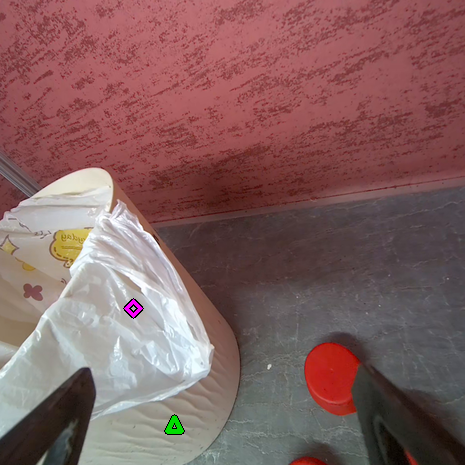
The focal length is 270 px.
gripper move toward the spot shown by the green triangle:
0.050 m to the left, then 0.202 m down, then 0.103 m forward
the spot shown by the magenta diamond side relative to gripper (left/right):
Left
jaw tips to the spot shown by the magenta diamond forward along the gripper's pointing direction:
0.082 m
